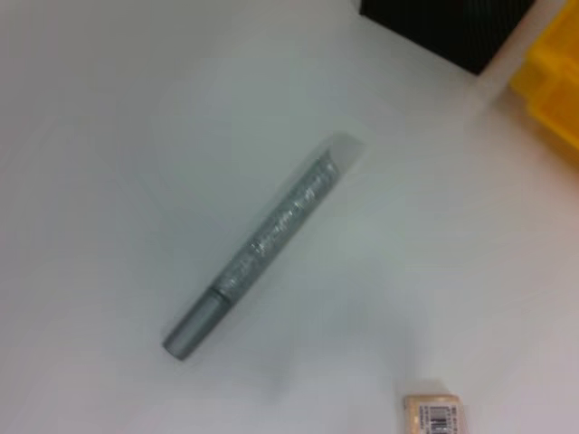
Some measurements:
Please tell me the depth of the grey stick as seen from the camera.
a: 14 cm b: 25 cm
b

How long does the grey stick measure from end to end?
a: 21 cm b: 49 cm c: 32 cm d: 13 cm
d

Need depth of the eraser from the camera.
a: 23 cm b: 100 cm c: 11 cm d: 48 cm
a

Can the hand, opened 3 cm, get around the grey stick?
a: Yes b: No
a

